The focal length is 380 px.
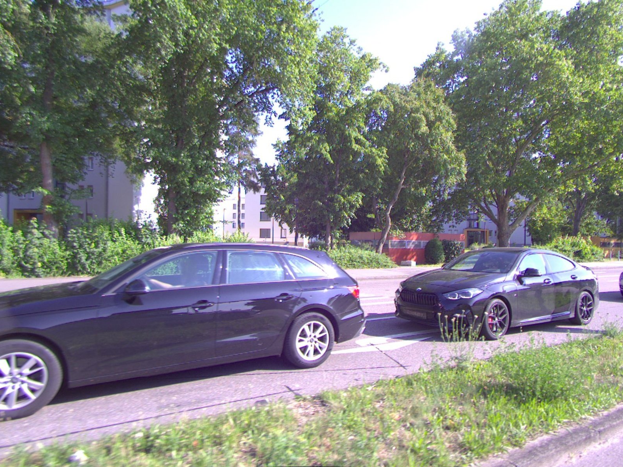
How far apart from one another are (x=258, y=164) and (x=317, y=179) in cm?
2612

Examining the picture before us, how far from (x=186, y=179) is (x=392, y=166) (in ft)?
41.1

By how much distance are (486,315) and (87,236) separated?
47.6ft

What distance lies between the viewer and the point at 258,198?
68805 mm

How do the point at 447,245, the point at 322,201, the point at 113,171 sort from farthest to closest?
the point at 113,171 → the point at 447,245 → the point at 322,201

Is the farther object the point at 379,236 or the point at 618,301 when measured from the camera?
the point at 379,236

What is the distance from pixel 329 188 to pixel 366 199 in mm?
7542

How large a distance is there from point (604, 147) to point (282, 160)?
3187 centimetres

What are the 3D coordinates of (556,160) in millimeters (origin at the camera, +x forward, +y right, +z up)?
(29030, 18543, 5331)

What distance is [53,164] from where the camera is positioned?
15.2m

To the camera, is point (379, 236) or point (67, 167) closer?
point (67, 167)

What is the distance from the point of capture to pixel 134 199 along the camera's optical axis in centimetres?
3595

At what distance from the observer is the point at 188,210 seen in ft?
57.7

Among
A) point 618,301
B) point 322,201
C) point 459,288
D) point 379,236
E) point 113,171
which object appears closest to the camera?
point 459,288

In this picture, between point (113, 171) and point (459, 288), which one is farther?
point (113, 171)

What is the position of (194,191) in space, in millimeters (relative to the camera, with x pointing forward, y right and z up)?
(17804, -5439, 1870)

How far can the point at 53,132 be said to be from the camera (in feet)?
47.8

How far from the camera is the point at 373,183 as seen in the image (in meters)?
22.1

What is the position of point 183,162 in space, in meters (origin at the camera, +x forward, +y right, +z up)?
(15.93, -5.33, 2.82)

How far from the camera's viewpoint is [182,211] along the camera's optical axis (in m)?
17.5

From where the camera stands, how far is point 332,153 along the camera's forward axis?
21.0 meters

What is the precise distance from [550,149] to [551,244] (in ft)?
24.6

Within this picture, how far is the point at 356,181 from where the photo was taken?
69.6 feet
